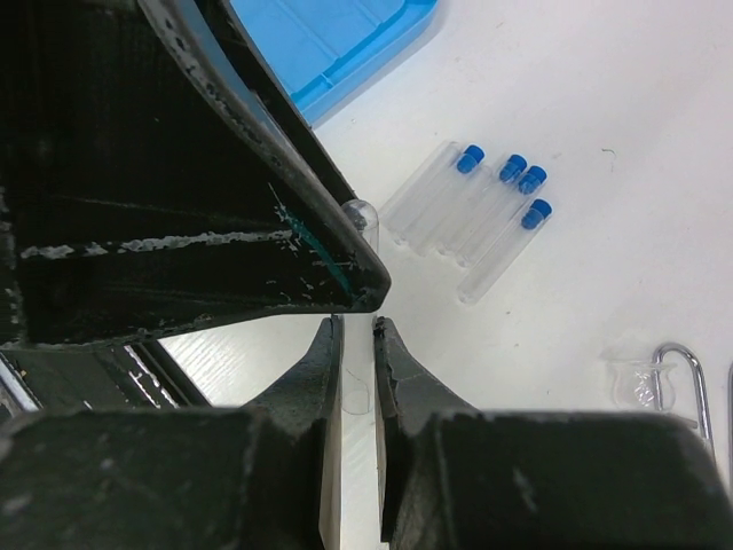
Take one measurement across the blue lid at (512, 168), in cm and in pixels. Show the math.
True size ≈ 2.0 cm
Endpoints: (504, 182), (521, 156)
Apparent size = sqrt((521 - 504)^2 + (182 - 156)^2) = 31 px
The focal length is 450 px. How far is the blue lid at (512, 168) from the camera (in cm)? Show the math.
Distance = focal length * true size / apparent size = 450 * 2.0 / 31 = 29.0 cm
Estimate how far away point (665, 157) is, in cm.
30.6
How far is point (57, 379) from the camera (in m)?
0.266
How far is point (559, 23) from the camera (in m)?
0.328
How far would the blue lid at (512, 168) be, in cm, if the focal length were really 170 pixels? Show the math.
Distance = focal length * true size / apparent size = 170 * 2.0 / 31 = 11.0 cm
